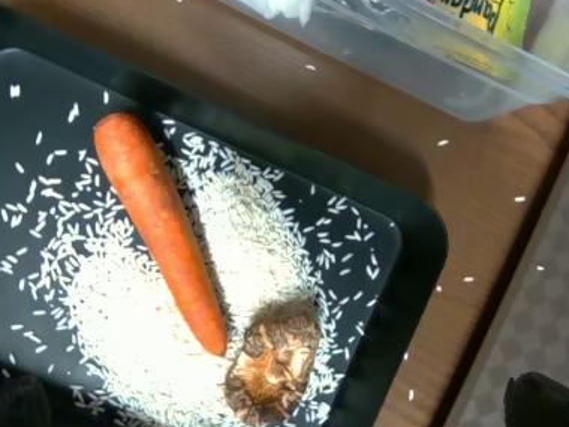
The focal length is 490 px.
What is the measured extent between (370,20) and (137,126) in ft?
0.40

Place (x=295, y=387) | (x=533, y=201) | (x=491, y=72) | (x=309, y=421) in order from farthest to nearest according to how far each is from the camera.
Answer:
(x=533, y=201), (x=309, y=421), (x=295, y=387), (x=491, y=72)

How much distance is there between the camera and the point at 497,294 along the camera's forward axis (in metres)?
0.29

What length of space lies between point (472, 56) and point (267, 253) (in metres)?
0.14

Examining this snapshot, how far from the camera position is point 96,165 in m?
0.26

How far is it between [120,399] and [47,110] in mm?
162

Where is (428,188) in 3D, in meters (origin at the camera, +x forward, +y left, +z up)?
(0.286, -0.084, 0.015)

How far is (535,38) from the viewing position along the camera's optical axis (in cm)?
28.6

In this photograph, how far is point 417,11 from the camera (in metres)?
0.19

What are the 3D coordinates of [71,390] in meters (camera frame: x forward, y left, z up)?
(0.260, 0.116, -0.096)

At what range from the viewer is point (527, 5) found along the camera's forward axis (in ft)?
0.95

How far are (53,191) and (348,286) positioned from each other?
0.17 m

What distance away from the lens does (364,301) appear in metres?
0.28

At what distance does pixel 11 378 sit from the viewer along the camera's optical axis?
0.26 metres

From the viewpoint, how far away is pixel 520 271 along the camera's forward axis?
287mm

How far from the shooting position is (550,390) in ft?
0.27

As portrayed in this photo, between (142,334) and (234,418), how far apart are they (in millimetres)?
69

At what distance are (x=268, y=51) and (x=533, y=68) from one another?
14.1 centimetres

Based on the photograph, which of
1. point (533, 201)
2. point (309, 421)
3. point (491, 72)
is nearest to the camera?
point (491, 72)

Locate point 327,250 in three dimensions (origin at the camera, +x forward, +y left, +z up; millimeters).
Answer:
(275, -24, -21)

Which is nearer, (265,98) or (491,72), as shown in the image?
(491,72)

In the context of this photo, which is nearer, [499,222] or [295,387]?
[295,387]
